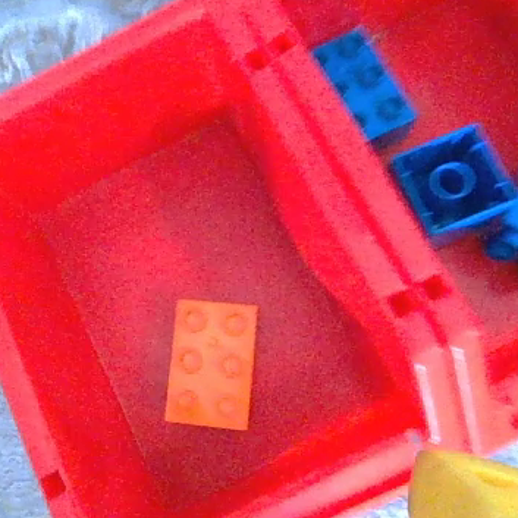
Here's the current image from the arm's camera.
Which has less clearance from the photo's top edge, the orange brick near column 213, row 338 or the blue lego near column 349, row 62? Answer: the blue lego
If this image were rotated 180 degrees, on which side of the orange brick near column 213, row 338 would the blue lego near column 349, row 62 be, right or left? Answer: left
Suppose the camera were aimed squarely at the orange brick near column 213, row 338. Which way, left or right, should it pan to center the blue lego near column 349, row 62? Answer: right
